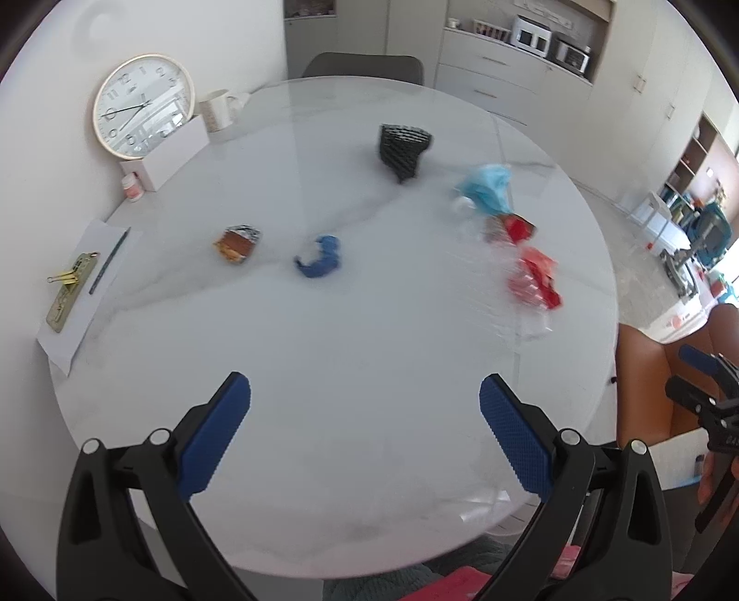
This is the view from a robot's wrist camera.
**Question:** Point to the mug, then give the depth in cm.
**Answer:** (219,109), 52.1 centimeters

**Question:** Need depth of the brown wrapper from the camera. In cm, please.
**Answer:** 34.9 centimeters

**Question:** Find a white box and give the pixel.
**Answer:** (166,155)

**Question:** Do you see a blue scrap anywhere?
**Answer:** yes

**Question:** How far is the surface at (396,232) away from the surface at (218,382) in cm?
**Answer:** 30.1 centimeters

